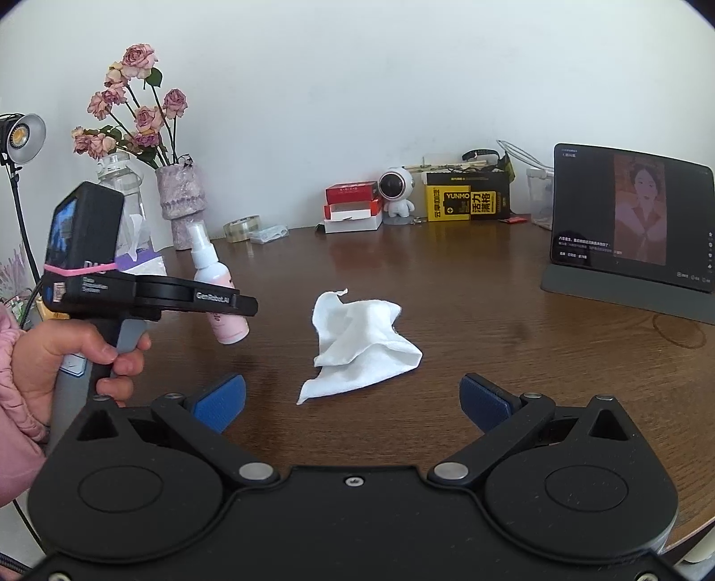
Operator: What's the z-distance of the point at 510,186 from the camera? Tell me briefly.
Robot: Estimated at 27.0 in.
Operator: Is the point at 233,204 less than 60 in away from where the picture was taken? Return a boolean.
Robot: True
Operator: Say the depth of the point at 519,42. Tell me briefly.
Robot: The depth is 22.3 in.
